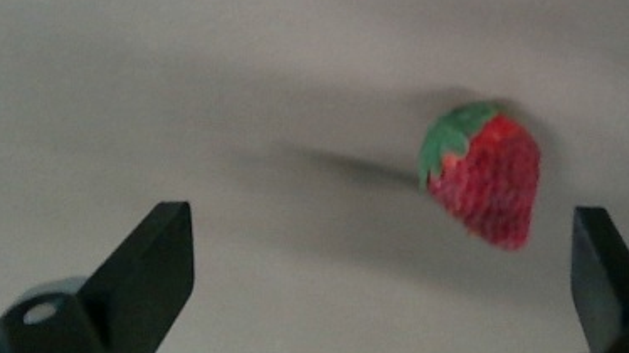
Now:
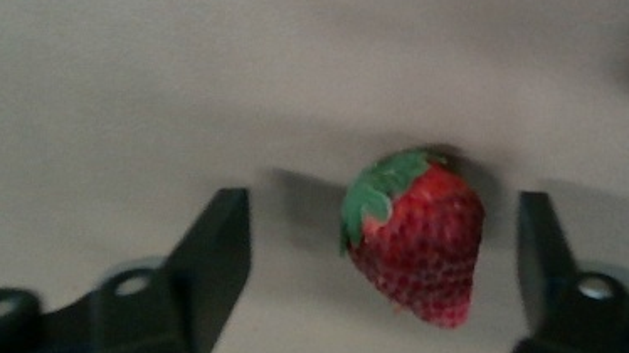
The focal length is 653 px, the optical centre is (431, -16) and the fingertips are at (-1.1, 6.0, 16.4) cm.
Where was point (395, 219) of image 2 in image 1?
[471, 154]
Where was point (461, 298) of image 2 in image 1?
[524, 222]
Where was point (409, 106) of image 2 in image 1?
[469, 68]
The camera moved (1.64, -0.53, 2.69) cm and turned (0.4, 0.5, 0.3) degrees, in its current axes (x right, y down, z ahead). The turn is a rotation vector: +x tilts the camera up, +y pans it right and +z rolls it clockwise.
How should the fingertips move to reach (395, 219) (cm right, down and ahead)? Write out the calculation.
In image 1: (471, 154)
Lens distortion: small
Corrected for the turn = (471, 154) rotated by (-0.4, -0.5, -0.3) degrees = (466, 159)
Disparity in x = 466 − 395 = 71 px
Pixels from centre = 466 − 431 = 35 px
Depth = (focal length × move right − pixels from centre × move ahead) ÷ disparity = (653 × 1.64 − 35 × 2.69) ÷ 71 = (1070.92 − 94.15) ÷ 71 = 976.77 ÷ 71 = 13.8 cm
Right of the camera = (x − centre x) × depth ÷ focal length = (395 − 431) × 13.8 ÷ 653 = -0.8 cm
Down from the camera = (y − centre y) × depth ÷ focal length = (219 − (-16)) × 13.8 ÷ 653 = 5.0 cm
Offset = (right, down, depth) − fingertips = (-0.8, 5.0, 13.8) − (-1.1, 6.0, 16.4) = (0.3, -1.0, -2.6) cm
If I closed now, would that point be between the fingertips? maybe
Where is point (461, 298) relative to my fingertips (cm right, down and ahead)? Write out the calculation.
In image 1: (524, 222)
Lens distortion: small
Corrected for the turn = (524, 222) rotated by (-0.4, -0.5, -0.3) degrees = (520, 226)
Disparity in y = 226 − 298 = -72 px
Pixels from centre = 226 − (-16) = 242 px
Depth = (focal length × move down − pixels from centre × move ahead) ÷ disparity = (653 × (-0.53) − 242 × 2.69) ÷ (-72) = (-346.09 − 650.98) ÷ (-72) = -997.07 ÷ (-72) = 13.8 cm
Right of the camera = (x − centre x) × depth ÷ focal length = (461 − 431) × 13.8 ÷ 653 = 0.6 cm
Down from the camera = (y − centre y) × depth ÷ focal length = (298 − (-16)) × 13.8 ÷ 653 = 6.6 cm
Offset = (right, down, depth) − fingertips = (0.6, 6.6, 13.8) − (-1.1, 6.0, 16.4) = (1.7, 0.6, -2.6) cm
If I closed now, would that point be between the fingertips? maybe
